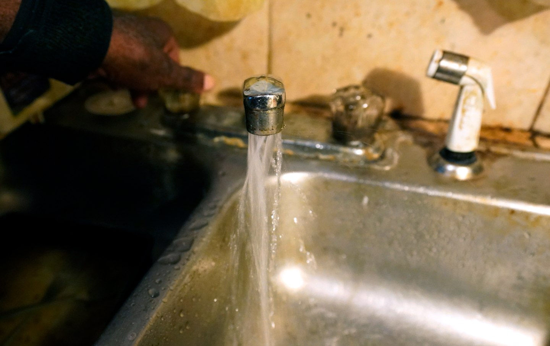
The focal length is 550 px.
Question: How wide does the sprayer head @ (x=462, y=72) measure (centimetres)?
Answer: 2.6 cm

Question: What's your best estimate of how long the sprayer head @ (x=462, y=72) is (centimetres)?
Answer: 6.0 cm

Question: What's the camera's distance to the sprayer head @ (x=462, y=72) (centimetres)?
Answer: 47.9 cm

